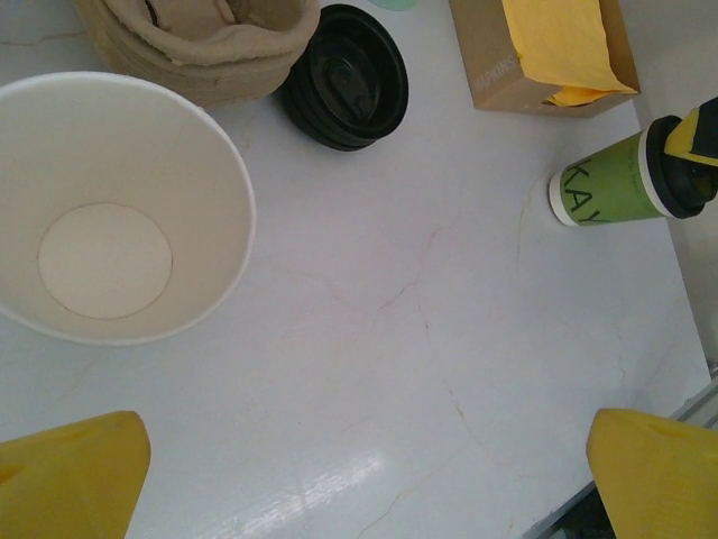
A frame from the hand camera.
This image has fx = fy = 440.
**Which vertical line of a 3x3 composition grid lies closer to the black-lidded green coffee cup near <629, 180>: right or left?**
Right

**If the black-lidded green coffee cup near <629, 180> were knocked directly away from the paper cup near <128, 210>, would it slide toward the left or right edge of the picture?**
Right

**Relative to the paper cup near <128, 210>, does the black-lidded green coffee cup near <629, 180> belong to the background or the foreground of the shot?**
The background

